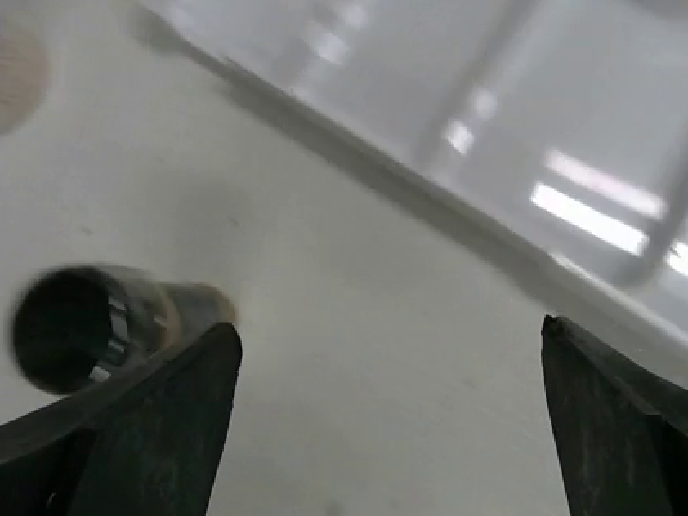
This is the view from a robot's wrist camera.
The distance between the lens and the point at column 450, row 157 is 293 mm.
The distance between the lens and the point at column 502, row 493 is 278 mm.
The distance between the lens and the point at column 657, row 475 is 77 mm.
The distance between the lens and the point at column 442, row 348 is 288 mm.
